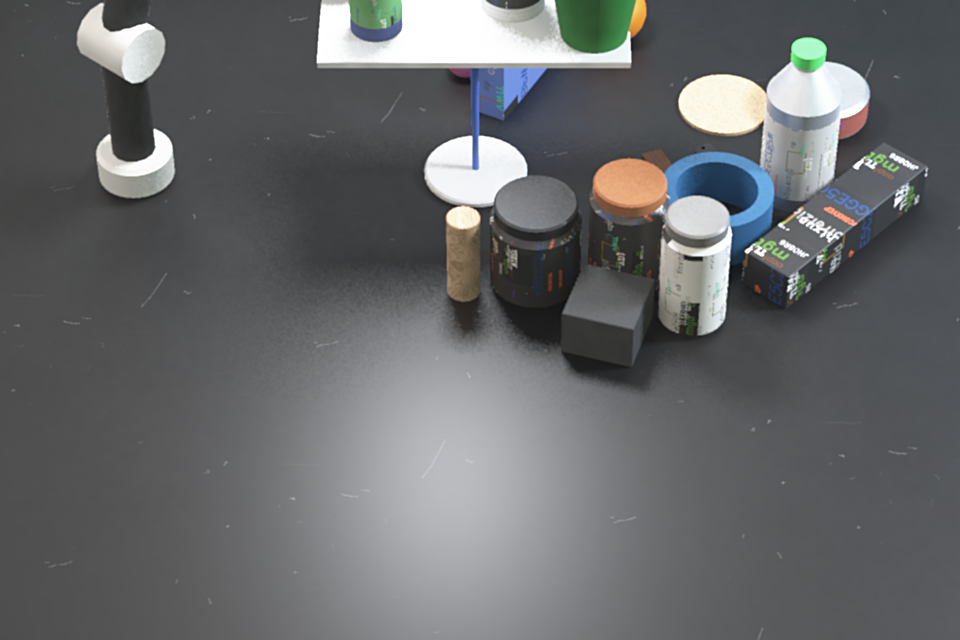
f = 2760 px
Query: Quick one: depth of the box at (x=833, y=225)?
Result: 2.50 m
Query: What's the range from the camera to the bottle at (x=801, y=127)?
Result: 2.50 m
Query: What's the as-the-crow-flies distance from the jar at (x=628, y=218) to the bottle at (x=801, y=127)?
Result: 0.20 m
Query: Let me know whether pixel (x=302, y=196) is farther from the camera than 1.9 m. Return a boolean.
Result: true
